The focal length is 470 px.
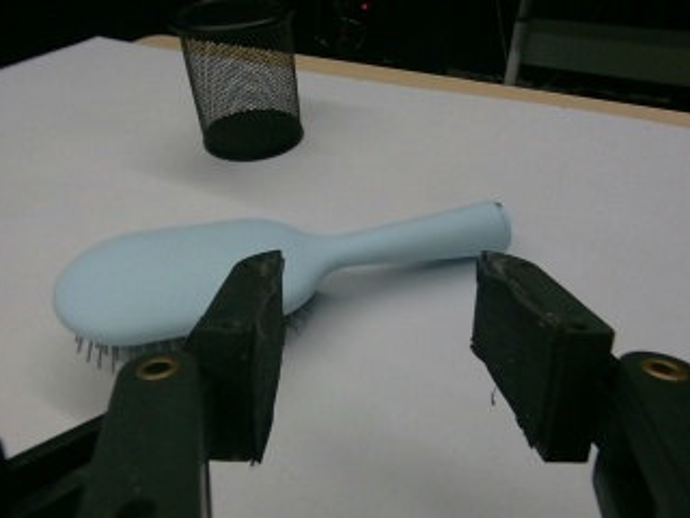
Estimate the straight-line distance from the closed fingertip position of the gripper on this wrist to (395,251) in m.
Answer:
0.127

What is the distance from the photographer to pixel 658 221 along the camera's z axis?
0.287 m

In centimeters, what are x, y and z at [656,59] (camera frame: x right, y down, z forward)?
(93.6, -59.9, 140.6)

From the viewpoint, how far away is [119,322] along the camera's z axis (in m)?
0.183

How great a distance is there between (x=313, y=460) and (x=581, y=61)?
1.695 m

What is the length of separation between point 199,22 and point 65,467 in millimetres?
341

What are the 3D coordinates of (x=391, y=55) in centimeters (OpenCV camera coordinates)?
(16.7, -73.2, 168.1)

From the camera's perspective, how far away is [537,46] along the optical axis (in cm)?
154.0

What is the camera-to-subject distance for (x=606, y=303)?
23.8 cm

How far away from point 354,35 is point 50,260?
158.2cm

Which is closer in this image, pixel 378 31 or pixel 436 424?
pixel 436 424

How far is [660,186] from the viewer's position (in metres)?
0.314

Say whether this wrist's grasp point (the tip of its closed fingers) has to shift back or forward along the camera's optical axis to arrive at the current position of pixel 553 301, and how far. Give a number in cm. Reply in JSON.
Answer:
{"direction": "back", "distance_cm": 3.5}

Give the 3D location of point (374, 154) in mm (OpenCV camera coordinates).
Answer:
(23, -81, 363)

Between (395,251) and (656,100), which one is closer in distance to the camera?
(395,251)

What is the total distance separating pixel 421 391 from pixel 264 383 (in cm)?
14.1

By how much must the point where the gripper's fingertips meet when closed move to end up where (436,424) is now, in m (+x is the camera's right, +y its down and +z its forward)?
(0.030, 0.061, 0.080)

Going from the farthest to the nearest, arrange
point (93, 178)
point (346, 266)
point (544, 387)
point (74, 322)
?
point (93, 178), point (346, 266), point (74, 322), point (544, 387)

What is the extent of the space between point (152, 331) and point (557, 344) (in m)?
0.160

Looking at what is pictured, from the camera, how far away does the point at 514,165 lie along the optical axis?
0.342 meters

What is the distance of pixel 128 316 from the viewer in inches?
7.28

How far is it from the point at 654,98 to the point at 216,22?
183.5cm

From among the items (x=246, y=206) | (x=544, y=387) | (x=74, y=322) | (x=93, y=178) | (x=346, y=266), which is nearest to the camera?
(x=544, y=387)

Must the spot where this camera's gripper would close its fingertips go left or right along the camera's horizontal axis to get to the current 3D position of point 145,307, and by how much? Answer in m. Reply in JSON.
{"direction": "left", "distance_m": 0.088}

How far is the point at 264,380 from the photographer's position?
7.7cm

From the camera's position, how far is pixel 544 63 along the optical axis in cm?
156.5

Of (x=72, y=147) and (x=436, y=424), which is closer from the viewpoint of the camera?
(x=436, y=424)
